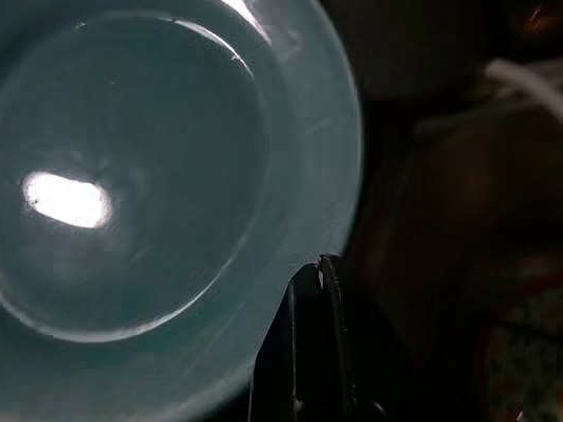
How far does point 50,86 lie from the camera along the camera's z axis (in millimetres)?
184

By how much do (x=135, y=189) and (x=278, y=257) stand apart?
0.066 metres

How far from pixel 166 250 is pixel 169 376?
1.73 inches

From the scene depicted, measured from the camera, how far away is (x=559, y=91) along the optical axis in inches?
12.32

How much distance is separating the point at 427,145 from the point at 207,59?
9.01 inches

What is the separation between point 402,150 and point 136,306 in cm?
25.2

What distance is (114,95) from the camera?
17.5 cm

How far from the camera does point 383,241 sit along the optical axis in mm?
281

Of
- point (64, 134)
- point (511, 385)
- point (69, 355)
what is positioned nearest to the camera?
point (69, 355)

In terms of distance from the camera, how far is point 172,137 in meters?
0.165

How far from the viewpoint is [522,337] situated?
35.8 cm

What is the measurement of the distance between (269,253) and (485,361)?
0.304 meters

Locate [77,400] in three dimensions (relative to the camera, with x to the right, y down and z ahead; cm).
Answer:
(-6.6, 6.1, 13.6)

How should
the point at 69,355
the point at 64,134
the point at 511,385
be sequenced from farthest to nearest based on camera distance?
the point at 511,385 → the point at 64,134 → the point at 69,355

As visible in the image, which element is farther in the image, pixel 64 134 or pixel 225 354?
pixel 64 134

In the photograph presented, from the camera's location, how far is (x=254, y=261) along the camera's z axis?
5.60 inches

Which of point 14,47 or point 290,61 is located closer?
point 290,61

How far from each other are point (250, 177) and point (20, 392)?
106 mm

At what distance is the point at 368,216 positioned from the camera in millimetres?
285

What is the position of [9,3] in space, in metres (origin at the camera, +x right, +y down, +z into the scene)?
(-0.116, -0.089, 0.182)

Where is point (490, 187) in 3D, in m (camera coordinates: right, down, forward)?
(0.178, -0.020, 0.358)

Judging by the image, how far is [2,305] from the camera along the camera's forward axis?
0.159 m

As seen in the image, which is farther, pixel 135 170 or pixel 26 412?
pixel 135 170
